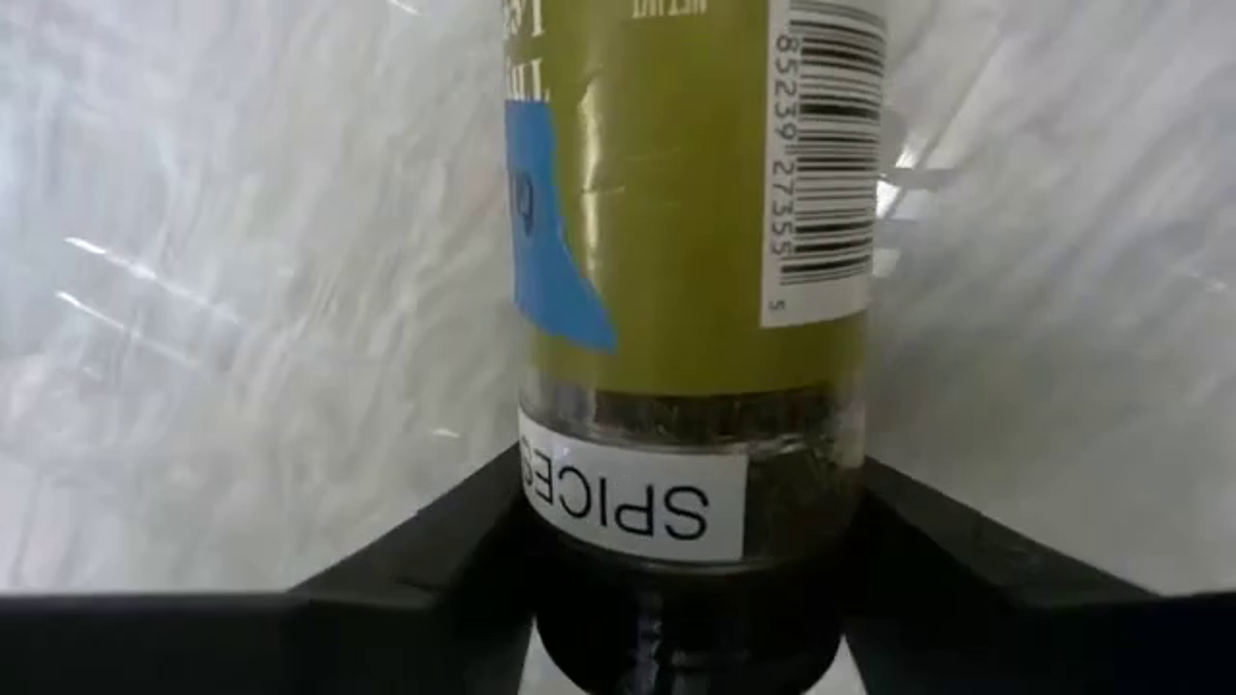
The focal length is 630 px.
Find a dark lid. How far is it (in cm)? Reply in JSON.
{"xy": [674, 638], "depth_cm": 6.8}
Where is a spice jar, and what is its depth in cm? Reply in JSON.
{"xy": [674, 230], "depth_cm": 5.9}
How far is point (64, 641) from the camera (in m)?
0.04
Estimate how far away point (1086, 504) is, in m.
0.10
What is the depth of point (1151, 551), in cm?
10.4
